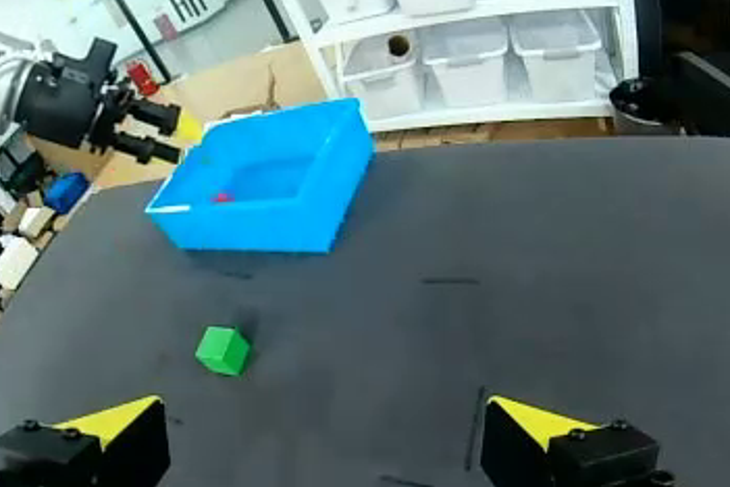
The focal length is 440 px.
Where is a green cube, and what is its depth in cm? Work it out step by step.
Location: (223, 352)
Edge pixels: (200, 338), (249, 362)
Apparent span = √((249 − 200)² + (362 − 338)²) = 55 px
Actual span ≈ 4.6 cm
Depth = focal length × actual span / apparent span = 440 × 4.6 / 55 = 36.8 cm
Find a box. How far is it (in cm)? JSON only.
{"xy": [267, 211], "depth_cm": 38.9}
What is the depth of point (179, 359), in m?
0.397
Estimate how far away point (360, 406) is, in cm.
29.7
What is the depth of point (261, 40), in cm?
347.6
